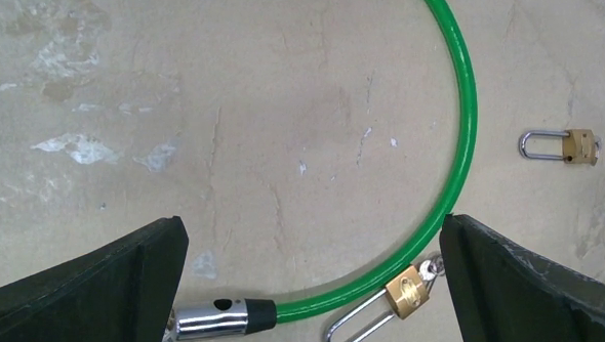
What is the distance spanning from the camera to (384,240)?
1.020 ft

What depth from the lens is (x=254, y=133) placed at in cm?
27.9

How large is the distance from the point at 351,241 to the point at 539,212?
0.18 meters

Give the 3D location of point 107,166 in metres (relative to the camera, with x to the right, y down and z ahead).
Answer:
(-0.107, -0.003, 0.252)

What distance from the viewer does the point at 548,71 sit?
363 mm

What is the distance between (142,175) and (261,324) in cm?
11.0

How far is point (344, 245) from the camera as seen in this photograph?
30.0 centimetres

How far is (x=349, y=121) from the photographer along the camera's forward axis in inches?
11.82

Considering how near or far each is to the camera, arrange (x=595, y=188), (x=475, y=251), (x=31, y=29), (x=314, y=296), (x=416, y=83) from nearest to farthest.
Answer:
1. (x=475, y=251)
2. (x=31, y=29)
3. (x=314, y=296)
4. (x=416, y=83)
5. (x=595, y=188)

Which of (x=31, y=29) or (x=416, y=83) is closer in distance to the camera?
(x=31, y=29)

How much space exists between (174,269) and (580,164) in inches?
14.73

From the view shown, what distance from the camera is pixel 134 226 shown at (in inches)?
10.13

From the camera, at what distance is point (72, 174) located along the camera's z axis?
24.6 centimetres

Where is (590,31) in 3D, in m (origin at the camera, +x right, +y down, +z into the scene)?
(0.267, -0.130, 0.380)

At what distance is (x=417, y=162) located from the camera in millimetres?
319

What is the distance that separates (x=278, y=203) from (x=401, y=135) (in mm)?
103

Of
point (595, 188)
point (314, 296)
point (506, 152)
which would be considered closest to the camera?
point (314, 296)

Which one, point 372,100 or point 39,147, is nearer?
point 39,147

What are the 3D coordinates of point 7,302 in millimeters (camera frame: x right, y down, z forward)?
(-52, 23, 83)

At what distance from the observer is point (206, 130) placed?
26.9 cm

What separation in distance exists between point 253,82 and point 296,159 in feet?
0.18

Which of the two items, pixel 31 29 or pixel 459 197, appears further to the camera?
pixel 459 197

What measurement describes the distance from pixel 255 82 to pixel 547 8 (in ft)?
0.89
